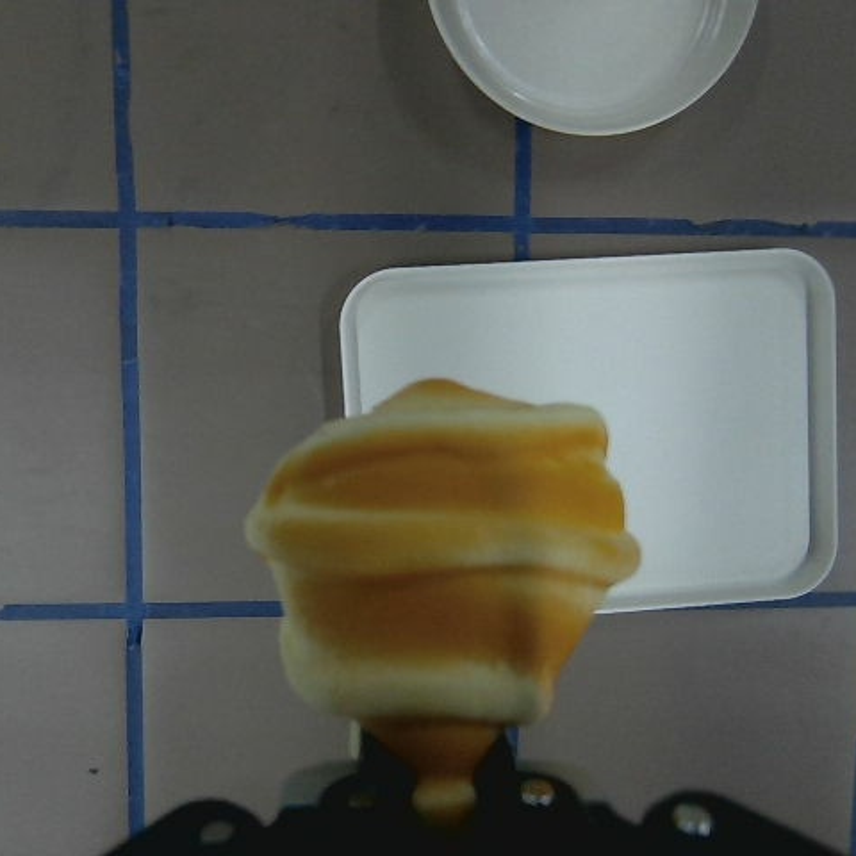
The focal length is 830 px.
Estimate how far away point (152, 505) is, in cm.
50.3
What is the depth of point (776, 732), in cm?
54.3
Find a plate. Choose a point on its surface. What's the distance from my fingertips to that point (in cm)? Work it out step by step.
Where the fingertips would meet: pixel (425, 729), depth ≈ 16.0 cm
Plate: pixel (580, 66), depth ≈ 48.3 cm
Ahead = object depth - fingertip depth = 48.3 - 16.0 = 32.3 cm
Right of the fingertips ≈ 11.5 cm
Down from the fingertips ≈ -27.0 cm
Distance = √(ahead² + right² + down²) = √(32.3² + 11.5² + (-27.0)²) = 43.6 cm
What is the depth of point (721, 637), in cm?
53.2
